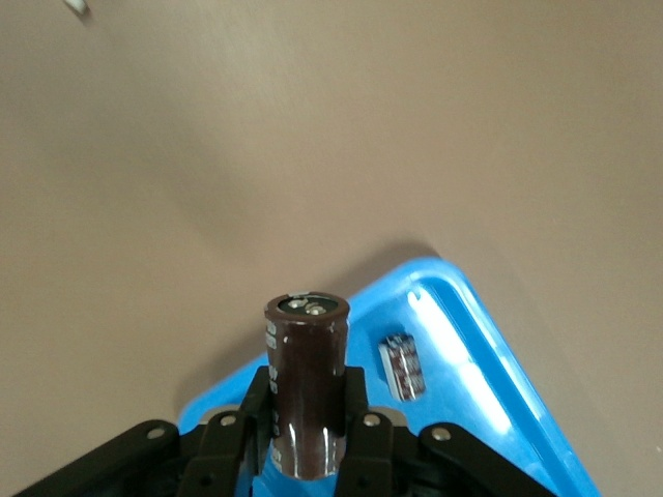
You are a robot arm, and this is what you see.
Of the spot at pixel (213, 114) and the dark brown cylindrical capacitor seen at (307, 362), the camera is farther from the spot at pixel (213, 114).
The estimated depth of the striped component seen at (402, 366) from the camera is 31 centimetres.
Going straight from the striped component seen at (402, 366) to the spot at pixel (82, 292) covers 27 centimetres.
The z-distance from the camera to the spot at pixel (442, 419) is 35 centimetres.
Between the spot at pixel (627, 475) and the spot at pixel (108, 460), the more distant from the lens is the spot at pixel (627, 475).
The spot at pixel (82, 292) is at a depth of 33 centimetres.
